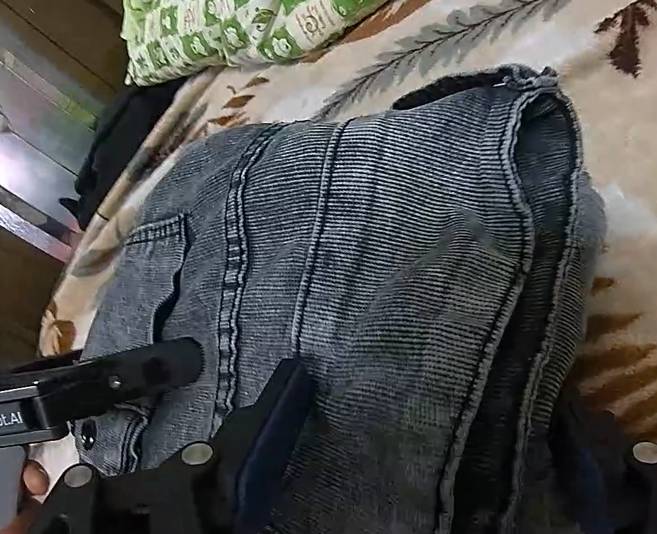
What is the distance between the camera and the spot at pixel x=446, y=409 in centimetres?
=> 8.9 centimetres.
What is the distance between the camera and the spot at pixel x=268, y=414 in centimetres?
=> 9.2 centimetres.
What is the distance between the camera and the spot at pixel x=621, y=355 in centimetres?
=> 11.5 centimetres.
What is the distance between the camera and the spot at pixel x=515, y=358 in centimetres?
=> 8.9 centimetres.
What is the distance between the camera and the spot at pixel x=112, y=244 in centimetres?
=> 46.9 centimetres.
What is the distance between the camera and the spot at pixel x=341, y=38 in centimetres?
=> 34.7 centimetres.
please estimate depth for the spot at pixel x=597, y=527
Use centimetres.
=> 5.7 centimetres.
